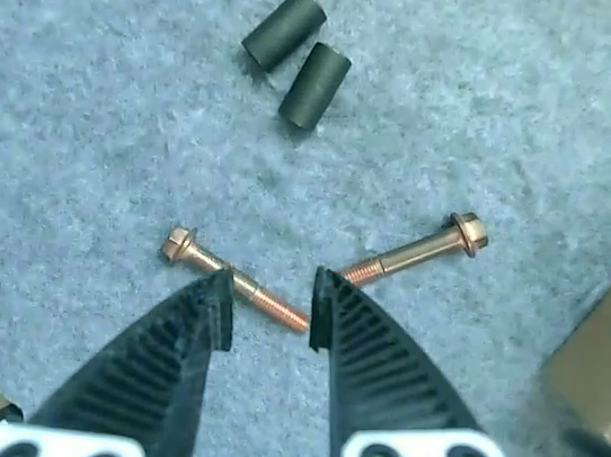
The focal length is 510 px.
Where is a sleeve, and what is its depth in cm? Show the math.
Position in the image: (283, 29)
Endpoints: (252, 57), (316, 1)
Size in pixels = √((316 − 252)² + (57 − 1)²) = 85 px
Physical size ≈ 3.4 cm
Depth = focal length × physical size ÷ size in pixels = 510 × 3.4 ÷ 85 = 20.4 cm
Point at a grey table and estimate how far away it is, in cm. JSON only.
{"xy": [36, 89], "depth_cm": 23.3}
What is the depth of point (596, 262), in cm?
22.4
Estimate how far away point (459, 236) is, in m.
0.216
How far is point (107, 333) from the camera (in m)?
0.240
